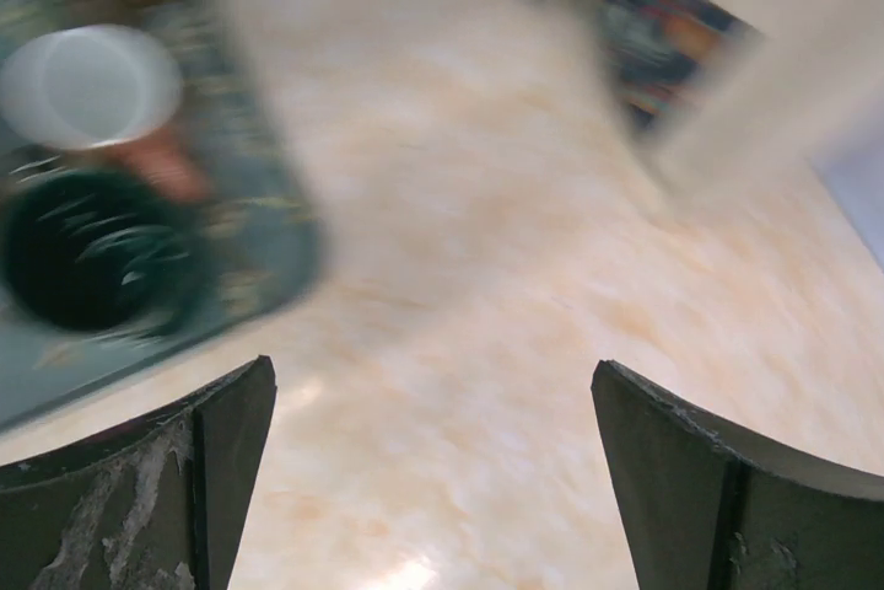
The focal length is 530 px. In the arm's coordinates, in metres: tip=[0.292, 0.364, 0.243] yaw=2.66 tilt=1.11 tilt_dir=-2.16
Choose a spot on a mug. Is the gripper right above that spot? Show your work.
Mug: pixel (89, 85)
Where the gripper would land: (365, 402)
Gap right in the image ≈ -0.160 m
Gap up in the image ≈ 0.159 m
Image right, in the arm's axes = (cos(yaw), sin(yaw)) = (cos(2.66), sin(2.66)) = (-0.886, 0.463)
Image up, in the arm's axes = (-sin(yaw), cos(yaw)) = (-0.463, -0.886)
Move = gap right × image right + gap up × image up = -0.160 × (-0.886, 0.463) + 0.159 × (-0.463, -0.886) = (0.068, -0.215) m
Goal = tip + move = (0.292, 0.364) + (0.068, -0.215) = (0.360, 0.149) m
Length of the move = √(0.068² + (-0.215)²) = 0.225 m
Lined up (within 0.02 m)? 0.225 ≥ 0.02, so no
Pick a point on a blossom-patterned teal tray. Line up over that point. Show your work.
Blossom-patterned teal tray: pixel (12, 368)
Where the gripper would land: (365, 402)
Gap right in the image ≈ -0.214 m
Gap up in the image ≈ 0.017 m
Image right, in the arm's axes = (cos(yaw), sin(yaw)) = (cos(2.66), sin(2.66)) = (-0.886, 0.463)
Image up, in the arm's axes = (-sin(yaw), cos(yaw)) = (-0.463, -0.886)
Move = gap right × image right + gap up × image up = -0.214 × (-0.886, 0.463) + 0.017 × (-0.463, -0.886) = (0.182, -0.114) m
Goal = tip + move = (0.292, 0.364) + (0.182, -0.114) = (0.474, 0.250) m
Length of the move = √(0.182² + (-0.114)²) = 0.215 m
Lined up before the move (within 0.02 m)? 0.215 ≥ 0.02, so no
